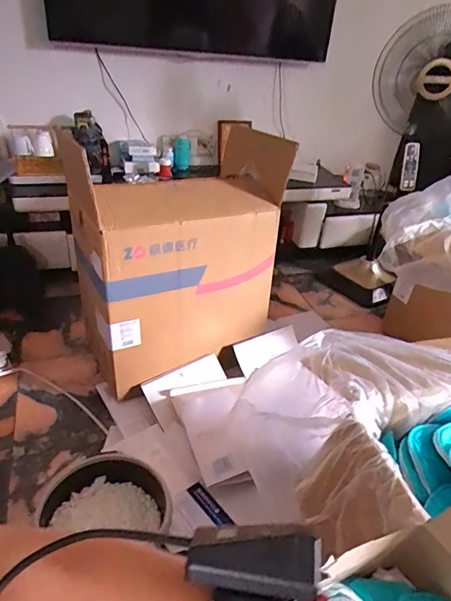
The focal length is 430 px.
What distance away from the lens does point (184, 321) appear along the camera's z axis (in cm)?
126.5

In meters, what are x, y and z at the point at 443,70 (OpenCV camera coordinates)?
(0.734, -0.777, 1.442)

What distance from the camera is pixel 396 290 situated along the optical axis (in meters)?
1.520

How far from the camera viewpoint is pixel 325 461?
0.661 metres

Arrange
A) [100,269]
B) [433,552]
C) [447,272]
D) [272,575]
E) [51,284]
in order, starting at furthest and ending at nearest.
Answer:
[51,284] → [447,272] → [100,269] → [433,552] → [272,575]

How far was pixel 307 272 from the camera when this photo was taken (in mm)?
2032

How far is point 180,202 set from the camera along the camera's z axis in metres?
1.232

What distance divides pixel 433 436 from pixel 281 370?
28.8 cm

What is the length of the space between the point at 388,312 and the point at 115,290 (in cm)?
109.4

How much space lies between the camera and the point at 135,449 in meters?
1.132

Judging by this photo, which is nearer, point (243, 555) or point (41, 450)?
point (243, 555)

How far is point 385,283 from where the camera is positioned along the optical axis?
1.898 metres

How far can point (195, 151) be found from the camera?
2.067 meters

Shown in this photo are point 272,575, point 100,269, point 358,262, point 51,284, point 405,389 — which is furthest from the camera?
point 358,262

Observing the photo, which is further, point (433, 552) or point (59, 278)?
point (59, 278)

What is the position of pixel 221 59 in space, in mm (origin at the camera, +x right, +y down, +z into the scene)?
(-16, -1028, 1826)

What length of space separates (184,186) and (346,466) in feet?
2.871

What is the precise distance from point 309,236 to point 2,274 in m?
1.364

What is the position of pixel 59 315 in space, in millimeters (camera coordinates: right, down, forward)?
(-691, 61, 1779)

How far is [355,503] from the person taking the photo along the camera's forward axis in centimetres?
59.4

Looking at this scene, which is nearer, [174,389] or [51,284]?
[174,389]

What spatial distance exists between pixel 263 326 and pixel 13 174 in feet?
3.405

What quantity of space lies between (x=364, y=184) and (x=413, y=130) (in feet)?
1.789
